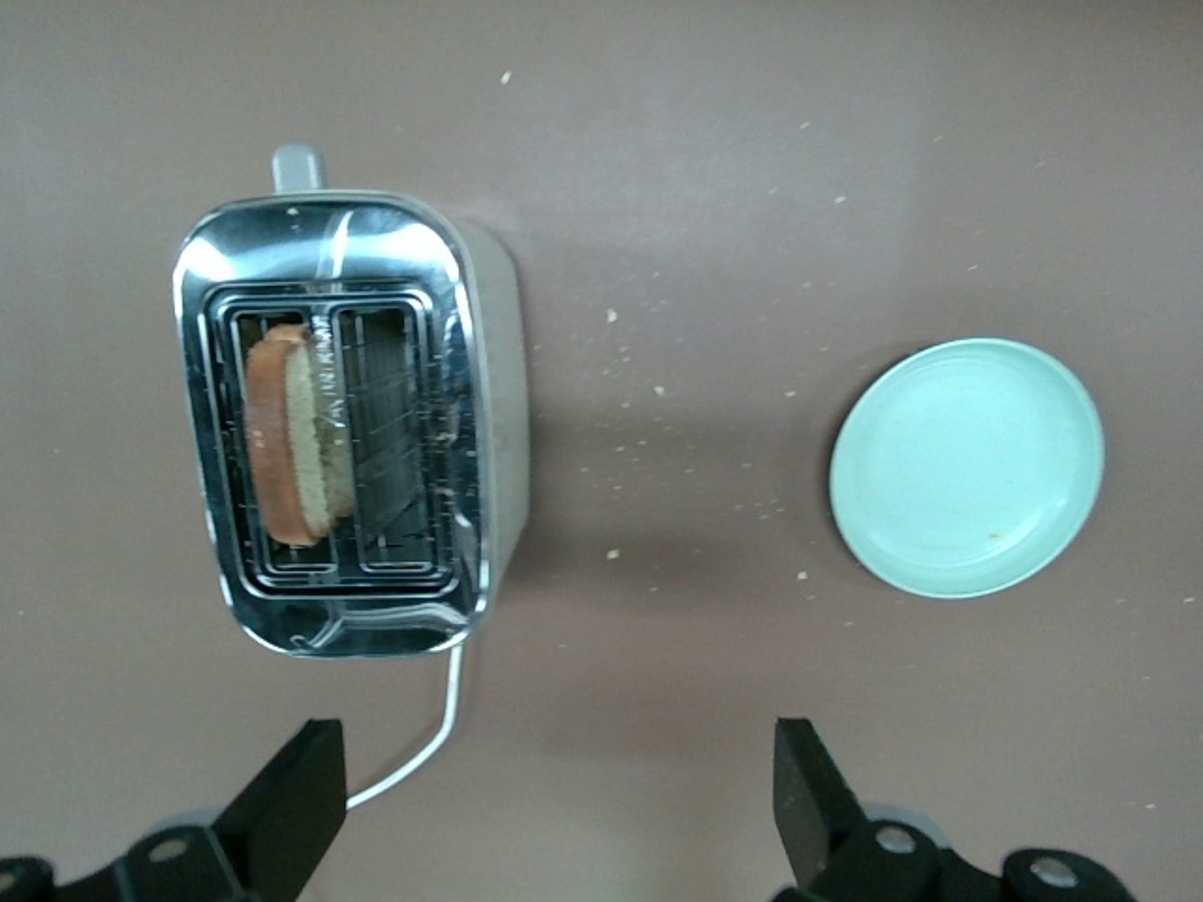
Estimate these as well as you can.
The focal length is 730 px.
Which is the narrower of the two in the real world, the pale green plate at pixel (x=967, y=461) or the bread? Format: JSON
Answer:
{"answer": "bread"}
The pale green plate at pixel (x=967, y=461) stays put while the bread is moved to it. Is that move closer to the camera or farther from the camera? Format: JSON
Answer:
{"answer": "farther"}
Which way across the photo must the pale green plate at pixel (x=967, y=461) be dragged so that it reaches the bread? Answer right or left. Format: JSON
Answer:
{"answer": "left"}
